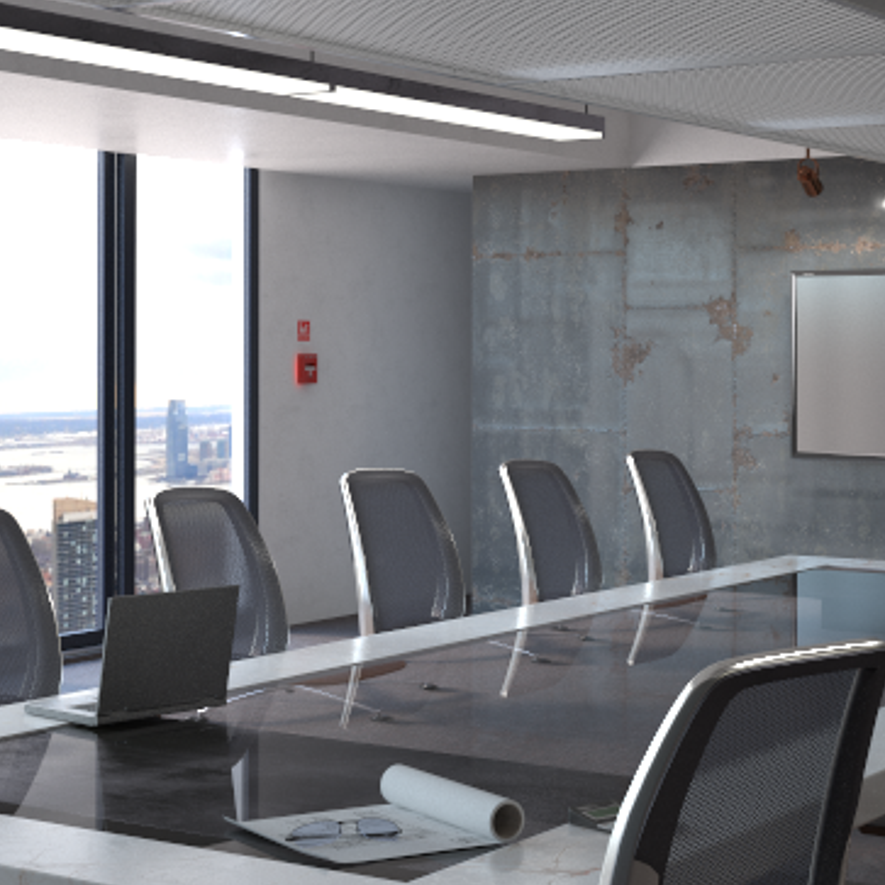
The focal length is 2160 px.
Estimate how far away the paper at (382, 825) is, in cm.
360.2
